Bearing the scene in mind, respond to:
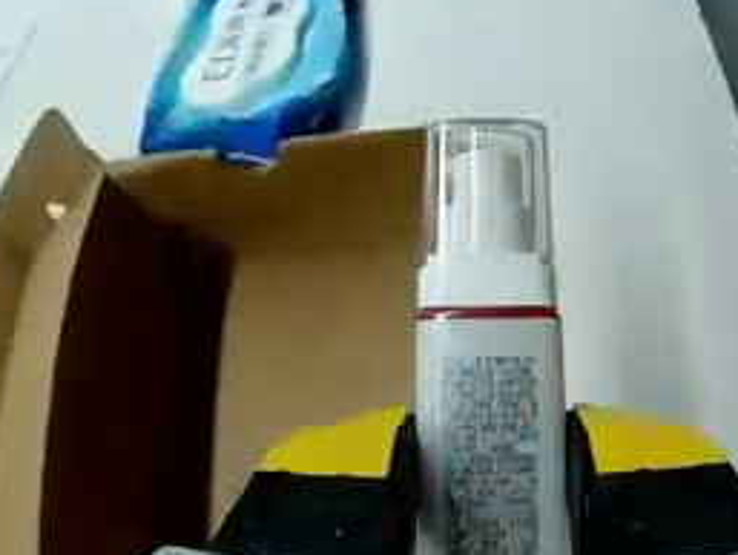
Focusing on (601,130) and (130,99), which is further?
(130,99)

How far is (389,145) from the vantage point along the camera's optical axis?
0.712 feet

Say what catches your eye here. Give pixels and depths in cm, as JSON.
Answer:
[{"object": "pump bottle", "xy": [489, 481], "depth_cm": 10.1}, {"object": "open shoe box", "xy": [173, 409], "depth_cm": 27.9}]

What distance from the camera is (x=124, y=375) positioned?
253mm

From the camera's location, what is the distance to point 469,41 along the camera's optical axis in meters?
0.343

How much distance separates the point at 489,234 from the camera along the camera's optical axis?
0.115m

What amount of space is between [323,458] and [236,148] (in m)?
0.239

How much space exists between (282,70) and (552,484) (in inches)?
11.17

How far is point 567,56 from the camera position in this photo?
320 millimetres

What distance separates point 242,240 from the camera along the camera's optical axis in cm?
29.6

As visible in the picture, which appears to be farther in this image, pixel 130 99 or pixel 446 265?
pixel 130 99

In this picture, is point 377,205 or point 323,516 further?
point 377,205

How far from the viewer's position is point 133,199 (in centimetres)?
26.3

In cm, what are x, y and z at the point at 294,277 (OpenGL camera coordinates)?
(-3.8, -0.1, -30.6)

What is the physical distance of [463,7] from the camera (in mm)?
356

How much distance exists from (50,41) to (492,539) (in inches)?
21.48

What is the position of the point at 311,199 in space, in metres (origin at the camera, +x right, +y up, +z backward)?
(-0.024, 0.032, -0.256)

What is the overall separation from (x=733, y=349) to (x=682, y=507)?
0.201 metres
